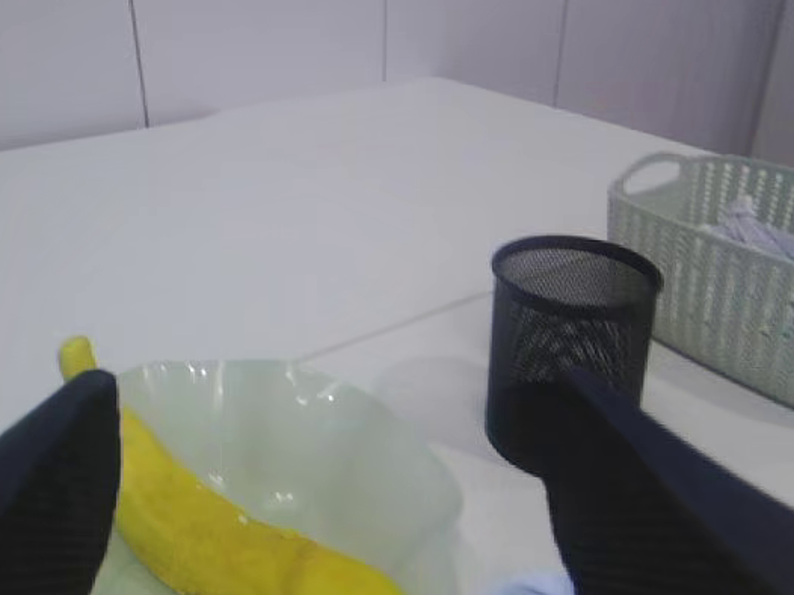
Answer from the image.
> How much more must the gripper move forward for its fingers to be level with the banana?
about 13.4 cm
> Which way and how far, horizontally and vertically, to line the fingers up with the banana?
left by 3.7 cm and down by 16.6 cm
